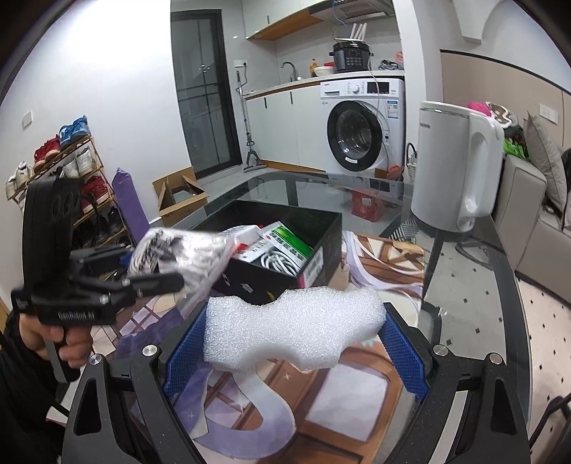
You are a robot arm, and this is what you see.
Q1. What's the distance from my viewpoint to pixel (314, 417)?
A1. 5.6 inches.

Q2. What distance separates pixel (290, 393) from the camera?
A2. 6.4 inches.

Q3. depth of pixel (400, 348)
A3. 3.2 inches.

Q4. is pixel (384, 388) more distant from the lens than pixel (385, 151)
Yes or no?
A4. No.

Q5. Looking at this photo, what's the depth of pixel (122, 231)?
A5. 41.5 inches.

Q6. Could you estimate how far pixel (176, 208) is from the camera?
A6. 45.3 inches.

